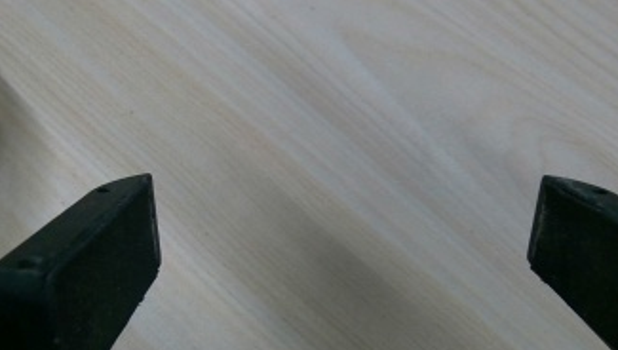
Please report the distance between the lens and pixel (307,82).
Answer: Approximately 16.0 cm.
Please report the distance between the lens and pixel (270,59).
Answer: Approximately 16.1 cm.
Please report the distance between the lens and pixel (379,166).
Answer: Approximately 15.5 cm.
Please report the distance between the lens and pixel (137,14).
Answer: Approximately 16.2 cm.
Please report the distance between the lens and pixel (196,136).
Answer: Approximately 15.5 cm.
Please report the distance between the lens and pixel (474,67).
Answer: Approximately 16.3 cm.
